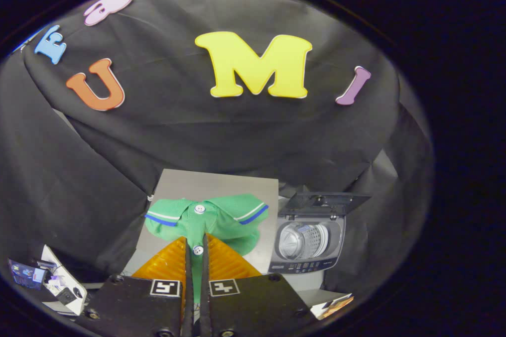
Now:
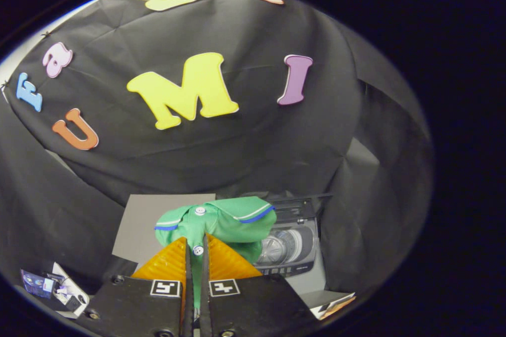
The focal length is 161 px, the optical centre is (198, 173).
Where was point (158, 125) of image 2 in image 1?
[214, 91]
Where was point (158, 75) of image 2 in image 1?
[239, 38]
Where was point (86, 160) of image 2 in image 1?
[99, 122]
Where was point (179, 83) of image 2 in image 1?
[259, 54]
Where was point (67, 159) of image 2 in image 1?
[75, 119]
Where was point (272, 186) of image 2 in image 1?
[291, 178]
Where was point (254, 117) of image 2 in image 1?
[310, 107]
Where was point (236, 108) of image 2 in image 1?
[304, 95]
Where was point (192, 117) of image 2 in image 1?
[257, 91]
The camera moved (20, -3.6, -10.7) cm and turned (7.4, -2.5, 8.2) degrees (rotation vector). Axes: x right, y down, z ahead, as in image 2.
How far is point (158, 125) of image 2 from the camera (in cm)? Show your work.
Match in image 1: (214, 91)
Lens distortion: too large to triangulate
Estimated depth ~ 63.0 cm
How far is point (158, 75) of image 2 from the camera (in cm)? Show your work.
Match in image 1: (239, 38)
Lens distortion: too large to triangulate
Estimated depth ~ 42.3 cm
